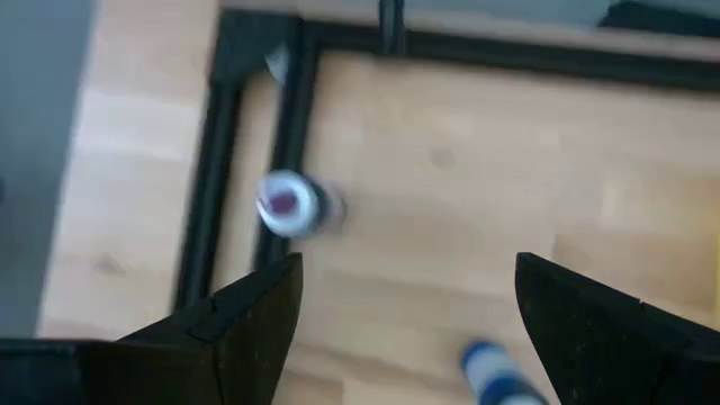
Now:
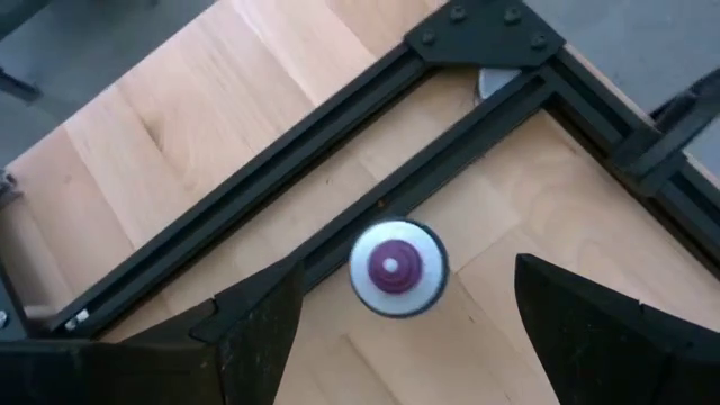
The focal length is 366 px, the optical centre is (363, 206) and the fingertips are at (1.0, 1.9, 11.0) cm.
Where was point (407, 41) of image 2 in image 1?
[212, 80]
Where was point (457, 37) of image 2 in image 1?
[237, 52]
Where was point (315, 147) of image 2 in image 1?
[214, 181]
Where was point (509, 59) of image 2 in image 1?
[274, 41]
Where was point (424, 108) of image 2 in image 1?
[256, 110]
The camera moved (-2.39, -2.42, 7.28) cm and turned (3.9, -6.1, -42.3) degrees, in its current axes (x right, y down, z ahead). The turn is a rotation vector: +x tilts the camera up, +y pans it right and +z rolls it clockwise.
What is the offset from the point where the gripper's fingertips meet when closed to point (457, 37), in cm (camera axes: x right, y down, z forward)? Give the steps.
Match in image 1: (237, 52)
Lens distortion: small
With the camera's turn undone = (237, 52) rotated by (-3.9, 6.1, 42.3) degrees = (399, 51)
Parallax in x = 399 − 457 = -58 px
Pixels from centre = 399 − 363 = 36 px
Depth = (focal length × move right − pixels from centre × move ahead) ÷ parallax = (366 × (-2.39) − 36 × 7.28) ÷ (-58) = (-874.74 − 262.08) ÷ (-58) = -1136.82 ÷ (-58) = 19.6 cm
Right of the camera = (x − centre x) × depth ÷ focal length = (457 − 363) × 19.6 ÷ 366 = 5.0 cm
Down from the camera = (y − centre y) × depth ÷ focal length = (37 − 206) × 19.6 ÷ 366 = -9.1 cm
Offset = (right, down, depth) − fingertips = (5.0, -9.1, 19.6) − (1.0, 1.9, 11.0) = (4.0, -11.0, 8.6) cm
Would the fingertips close on that exact spot? no
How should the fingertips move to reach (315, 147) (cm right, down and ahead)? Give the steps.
Match in image 1: (214, 181)
Lens distortion: small, but there's too little parallax to triangulate reliably
Depth ≈ 20.1 cm
Right of the camera = (x − centre x) × depth ÷ focal length = (315 − 363) × 20.1 ÷ 366 = -2.6 cm
Down from the camera = (y − centre y) × depth ÷ focal length = (147 − 206) × 20.1 ÷ 366 = -3.2 cm
Offset = (right, down, depth) − fingertips = (-2.6, -3.2, 20.1) − (1.0, 1.9, 11.0) = (-3.6, -5.1, 9.1) cm
Would the fingertips close on that exact spot? no
